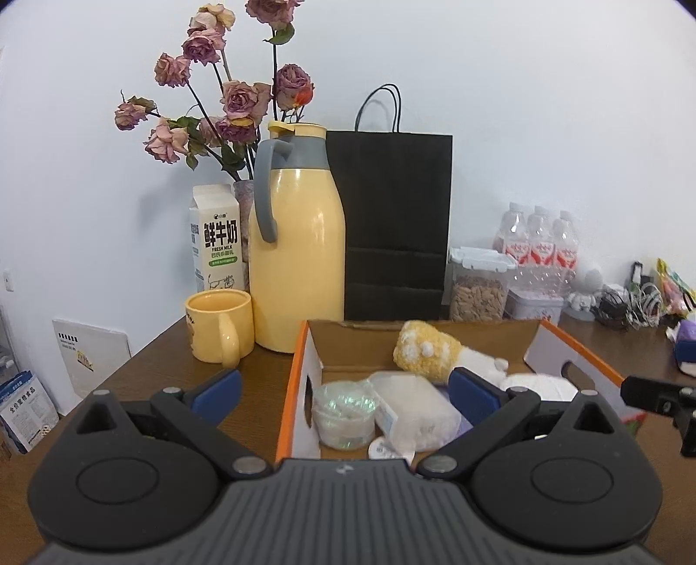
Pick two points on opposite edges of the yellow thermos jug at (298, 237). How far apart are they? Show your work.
Actual size ≈ 13.1 cm
Edge pixels: (249, 237), (345, 237)
Apparent size = 345 − 249 = 96 px
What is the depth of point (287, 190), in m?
0.39
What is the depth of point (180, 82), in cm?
41.5
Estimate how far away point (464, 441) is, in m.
0.07
